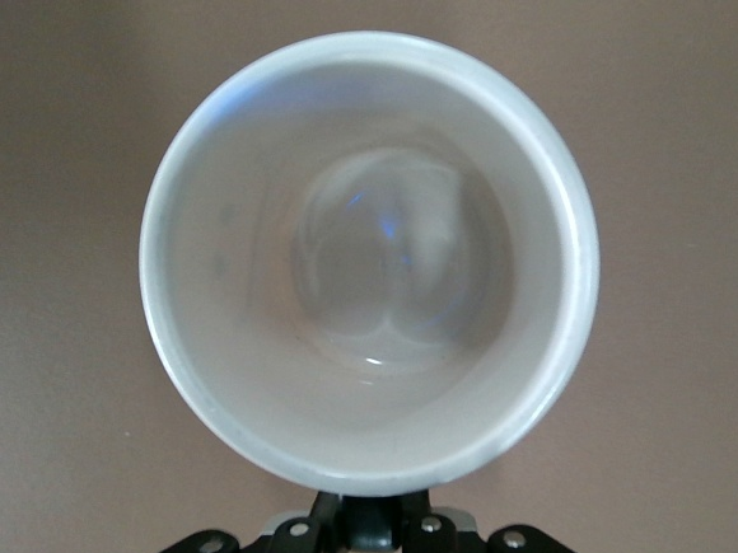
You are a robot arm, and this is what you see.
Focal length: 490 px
What's the range from the camera to the cup?
Answer: 18.4 centimetres.
How wide must the gripper open to fit around the cup?
Answer: 9.6 centimetres.
